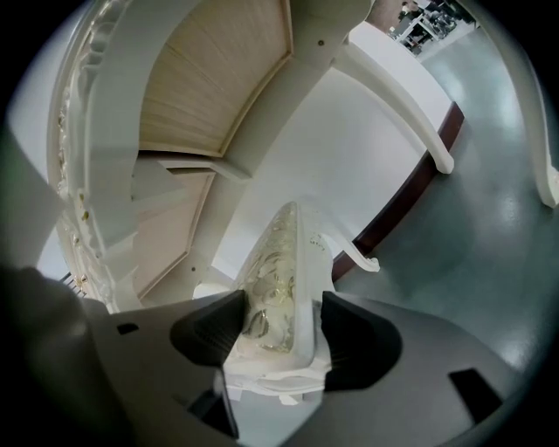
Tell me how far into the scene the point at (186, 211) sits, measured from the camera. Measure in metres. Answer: The point at (186, 211) sits about 0.291 m away.
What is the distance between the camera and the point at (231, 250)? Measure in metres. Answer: Estimated at 0.557 m.
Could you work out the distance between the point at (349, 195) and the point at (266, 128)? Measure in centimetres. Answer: roughly 32.7 cm
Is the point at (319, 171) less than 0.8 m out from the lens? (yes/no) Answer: Yes
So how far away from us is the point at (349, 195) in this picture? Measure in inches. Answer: Close to 16.4 in.
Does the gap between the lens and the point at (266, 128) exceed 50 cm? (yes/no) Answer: No
